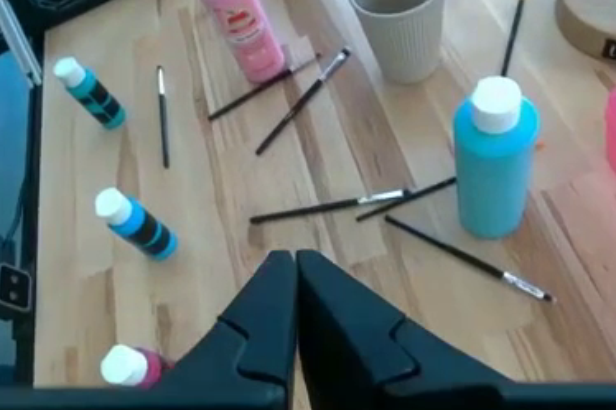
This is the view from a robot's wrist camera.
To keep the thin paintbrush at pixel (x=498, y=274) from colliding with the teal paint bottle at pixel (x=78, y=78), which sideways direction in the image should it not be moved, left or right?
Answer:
left
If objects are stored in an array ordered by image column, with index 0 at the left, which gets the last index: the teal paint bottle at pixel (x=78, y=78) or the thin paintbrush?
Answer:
the thin paintbrush
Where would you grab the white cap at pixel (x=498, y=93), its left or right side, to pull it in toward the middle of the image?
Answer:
left
